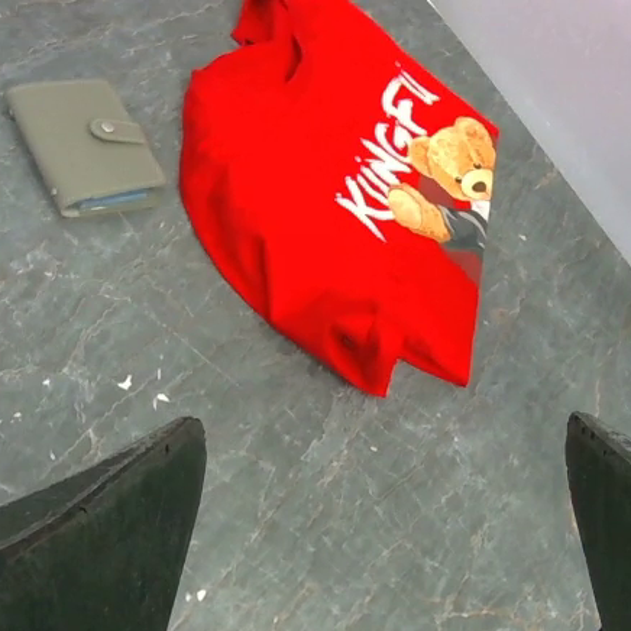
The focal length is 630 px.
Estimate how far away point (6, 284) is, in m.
0.400
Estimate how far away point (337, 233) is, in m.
0.549
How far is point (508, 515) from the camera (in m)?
0.513
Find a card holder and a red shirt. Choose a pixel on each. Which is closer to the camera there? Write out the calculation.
Card holder: at (84, 138), depth ≈ 45.2 cm
Red shirt: at (310, 107), depth ≈ 60.0 cm
Comparison: 45.2 < 60.0
Closer: card holder
